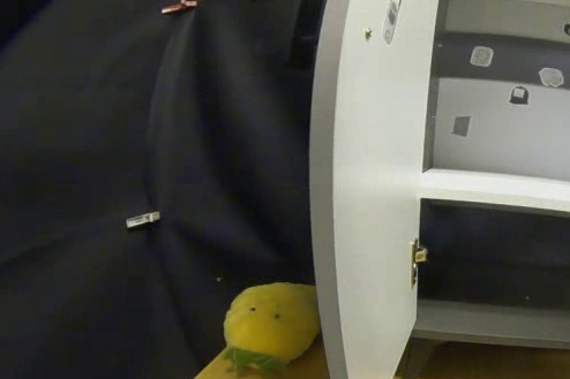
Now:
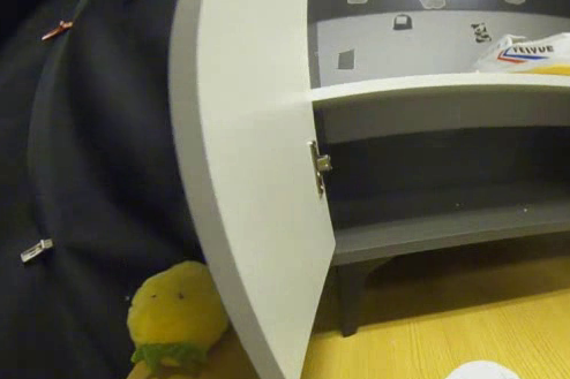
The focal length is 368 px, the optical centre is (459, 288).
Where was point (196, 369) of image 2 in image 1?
[274, 376]
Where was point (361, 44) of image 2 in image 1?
[477, 112]
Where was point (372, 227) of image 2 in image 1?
[449, 305]
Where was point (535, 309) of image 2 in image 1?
out of view
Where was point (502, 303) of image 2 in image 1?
out of view
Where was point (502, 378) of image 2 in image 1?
out of view
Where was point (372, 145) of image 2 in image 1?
[475, 216]
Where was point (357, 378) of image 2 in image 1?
out of view
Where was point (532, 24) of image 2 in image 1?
out of view
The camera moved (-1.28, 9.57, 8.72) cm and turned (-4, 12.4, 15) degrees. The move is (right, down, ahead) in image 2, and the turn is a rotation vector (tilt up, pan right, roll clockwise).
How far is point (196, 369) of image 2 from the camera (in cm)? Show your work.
Match in image 1: (274, 376)
Lens distortion: too large to triangulate
Depth ≈ 36.6 cm
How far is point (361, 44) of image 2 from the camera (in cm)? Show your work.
Match in image 1: (477, 112)
Lens distortion: too large to triangulate
Depth ≈ 49.2 cm
